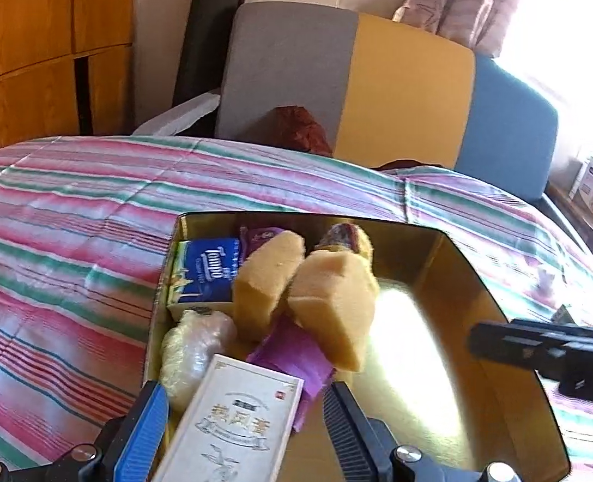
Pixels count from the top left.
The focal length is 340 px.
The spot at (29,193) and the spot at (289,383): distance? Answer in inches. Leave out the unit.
18.3
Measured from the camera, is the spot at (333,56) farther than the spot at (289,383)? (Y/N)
Y
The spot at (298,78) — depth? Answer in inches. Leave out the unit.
37.2
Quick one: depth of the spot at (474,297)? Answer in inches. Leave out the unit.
11.3
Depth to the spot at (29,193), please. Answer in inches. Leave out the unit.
14.8
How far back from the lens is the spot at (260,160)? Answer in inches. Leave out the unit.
20.4
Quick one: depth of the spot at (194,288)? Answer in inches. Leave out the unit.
9.5
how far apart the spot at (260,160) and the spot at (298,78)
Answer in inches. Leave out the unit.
22.4
